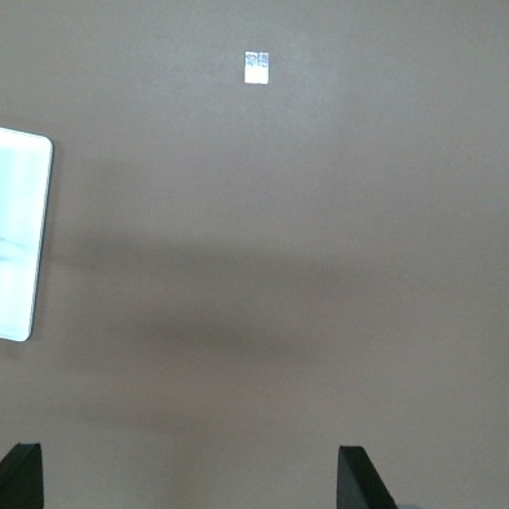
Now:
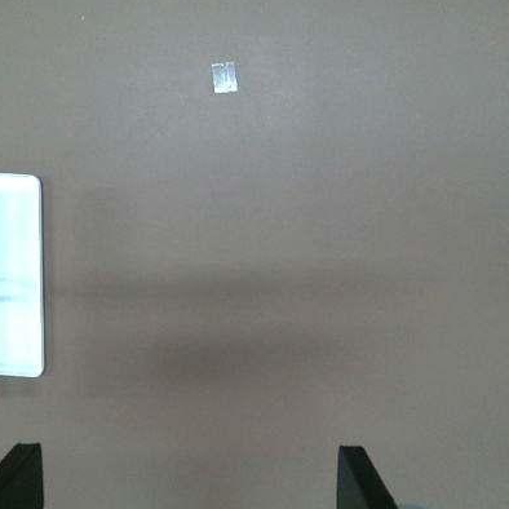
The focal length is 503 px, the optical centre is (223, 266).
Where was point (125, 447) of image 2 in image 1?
[102, 422]
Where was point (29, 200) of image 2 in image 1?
[38, 162]
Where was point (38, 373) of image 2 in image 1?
[24, 338]
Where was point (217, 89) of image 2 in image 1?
[247, 79]
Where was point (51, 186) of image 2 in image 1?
[63, 151]
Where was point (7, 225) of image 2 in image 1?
[12, 184]
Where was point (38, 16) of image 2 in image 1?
out of view
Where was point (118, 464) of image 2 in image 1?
[92, 437]
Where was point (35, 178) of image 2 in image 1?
[48, 141]
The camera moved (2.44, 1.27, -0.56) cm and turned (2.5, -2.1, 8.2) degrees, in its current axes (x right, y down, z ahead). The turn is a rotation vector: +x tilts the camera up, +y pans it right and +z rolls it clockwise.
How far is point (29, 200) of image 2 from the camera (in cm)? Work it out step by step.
Same point in image 1: (38, 162)
Lens distortion: small
Corrected for the turn = (38, 162) rotated by (-2.5, 2.1, -8.2) degrees = (49, 211)
Parallax in x = 49 - 29 = 20 px
Pixels from centre = 49 - 223 = -174 px
Depth = (focal length * move right - pixels from centre * move ahead) / parallax = (503 * 2.44 - (-174) * (-0.56)) / 20 = (1227.32 - 97.44) / 20 = 1129.88 / 20 = 56.5 cm
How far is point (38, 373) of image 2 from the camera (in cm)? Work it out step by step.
Same point in image 1: (24, 338)
Lens distortion: small
Corrected for the turn = (24, 338) rotated by (-2.5, 2.1, -8.2) degrees = (57, 386)
Parallax in x = 57 - 38 = 19 px
Pixels from centre = 57 - 223 = -166 px
Depth = (focal length * move right - pixels from centre * move ahead) / parallax = (503 * 2.44 - (-166) * (-0.56)) / 19 = (1227.32 - 92.96) / 19 = 1134.36 / 19 = 59.7 cm
